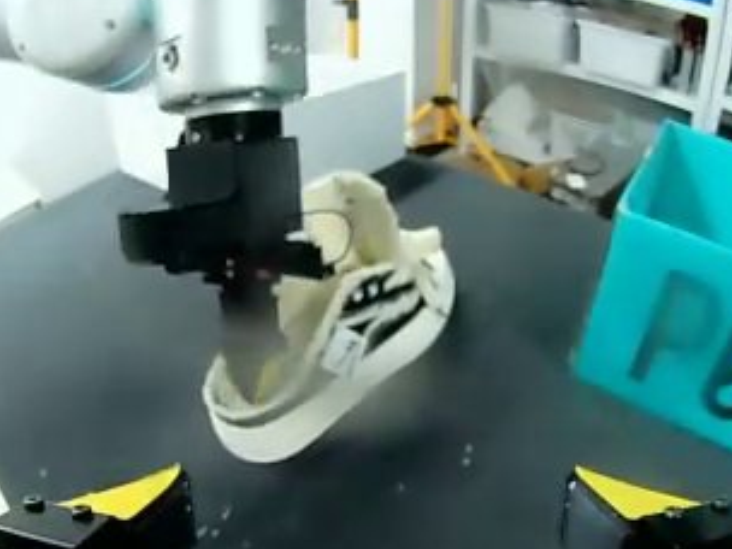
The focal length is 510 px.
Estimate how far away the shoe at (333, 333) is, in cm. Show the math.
True size ≈ 20.1 cm
Edges: (266, 461), (396, 216)
Size in pixels = sqrt((396 - 266)^2 + (461 - 216)^2) = 277 px
Depth = focal length * true size / size in pixels = 510 * 20.1 / 277 = 37.0 cm
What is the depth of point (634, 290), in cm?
32.8
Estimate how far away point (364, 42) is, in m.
2.146
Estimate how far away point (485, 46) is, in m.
2.259
